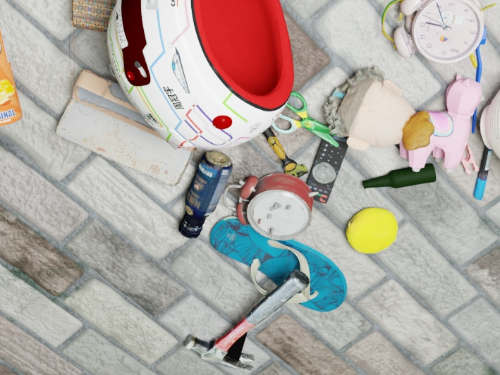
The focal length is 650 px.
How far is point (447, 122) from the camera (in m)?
1.007
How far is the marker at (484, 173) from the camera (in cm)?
111.4
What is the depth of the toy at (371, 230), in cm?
115.1
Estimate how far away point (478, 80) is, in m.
1.039
